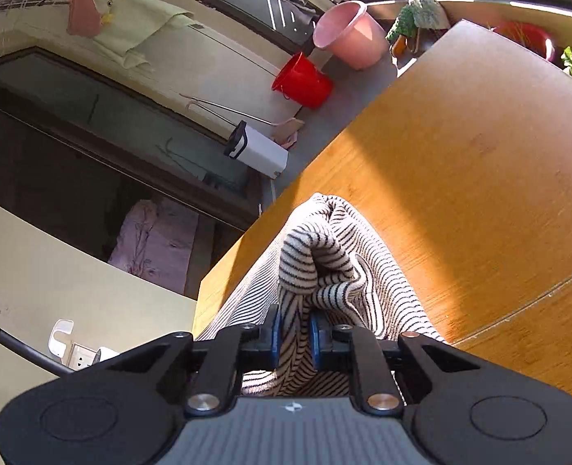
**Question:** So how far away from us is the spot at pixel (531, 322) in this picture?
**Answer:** 101 millimetres.

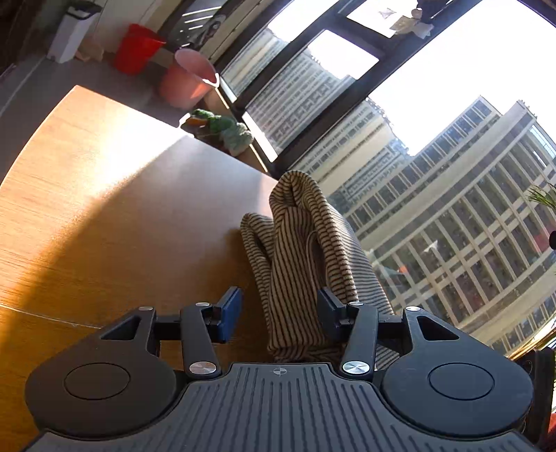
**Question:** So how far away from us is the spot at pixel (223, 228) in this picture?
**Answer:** 242 millimetres.

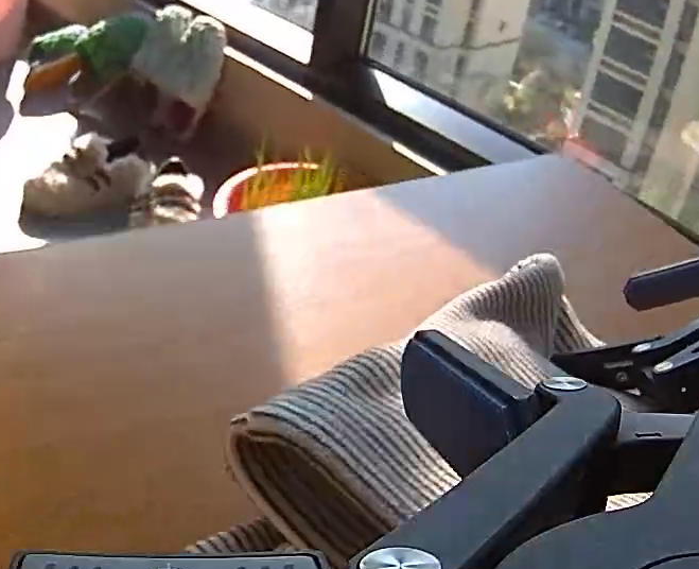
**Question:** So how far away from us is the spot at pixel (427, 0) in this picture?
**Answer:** 1317 millimetres.

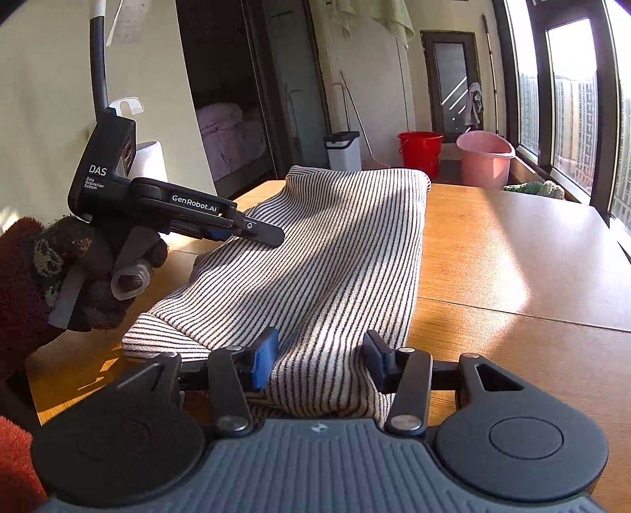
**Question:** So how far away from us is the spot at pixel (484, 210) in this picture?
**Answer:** 327 millimetres.

